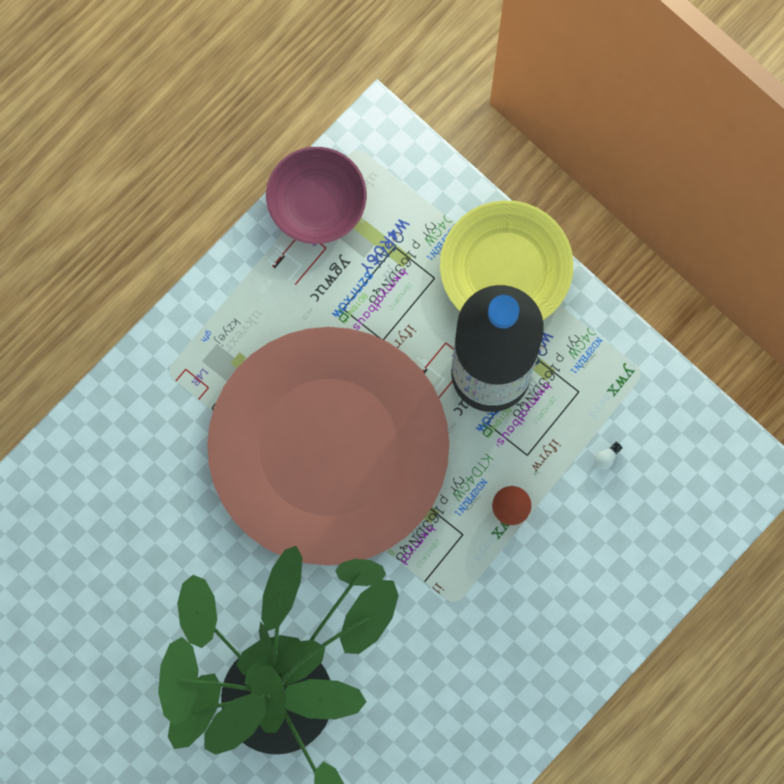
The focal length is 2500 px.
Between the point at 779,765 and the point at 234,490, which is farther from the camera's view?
the point at 779,765

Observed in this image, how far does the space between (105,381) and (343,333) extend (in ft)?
0.878

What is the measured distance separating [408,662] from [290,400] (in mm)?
315

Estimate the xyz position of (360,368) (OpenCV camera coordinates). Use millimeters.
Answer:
(-35, -25, 2746)

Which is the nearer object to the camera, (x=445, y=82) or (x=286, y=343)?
(x=286, y=343)

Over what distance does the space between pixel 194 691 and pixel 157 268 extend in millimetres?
1129

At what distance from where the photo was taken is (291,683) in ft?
8.091

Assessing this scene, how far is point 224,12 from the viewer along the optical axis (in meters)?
3.526

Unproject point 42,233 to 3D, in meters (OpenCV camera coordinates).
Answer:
(-0.484, -0.220, 3.464)

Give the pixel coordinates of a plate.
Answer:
(328, 445)

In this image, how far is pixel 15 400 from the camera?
11.218ft

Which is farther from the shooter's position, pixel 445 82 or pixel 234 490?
pixel 445 82

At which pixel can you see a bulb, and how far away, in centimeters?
(607, 456), 271.8 centimeters

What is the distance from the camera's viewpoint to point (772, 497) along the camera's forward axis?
8.953ft

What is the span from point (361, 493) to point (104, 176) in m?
0.935

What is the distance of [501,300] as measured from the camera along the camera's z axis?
2451 millimetres

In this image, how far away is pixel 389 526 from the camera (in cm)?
270.8

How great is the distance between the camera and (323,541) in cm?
270.6

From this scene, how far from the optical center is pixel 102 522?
2722 mm
